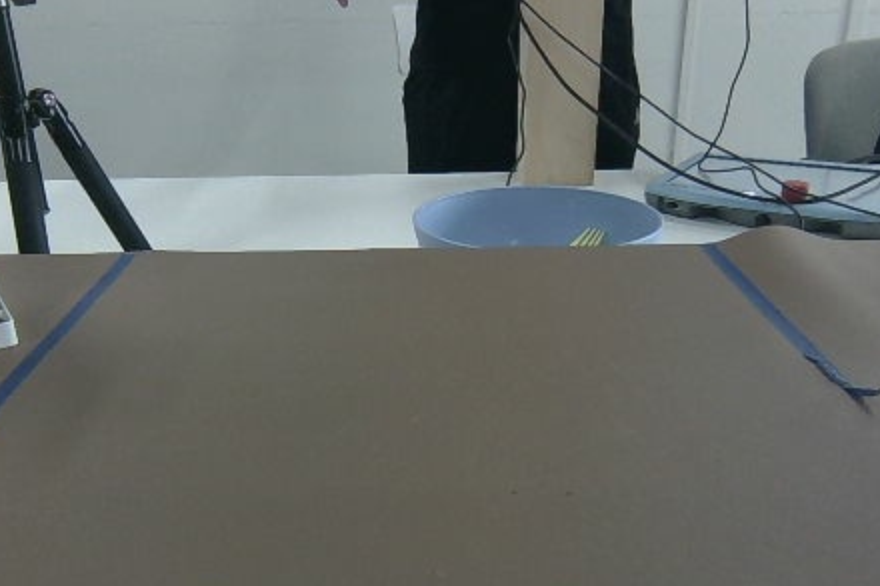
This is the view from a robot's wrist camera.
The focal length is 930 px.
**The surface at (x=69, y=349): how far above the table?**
It's 0mm up.

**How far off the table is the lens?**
The camera is at 199mm.

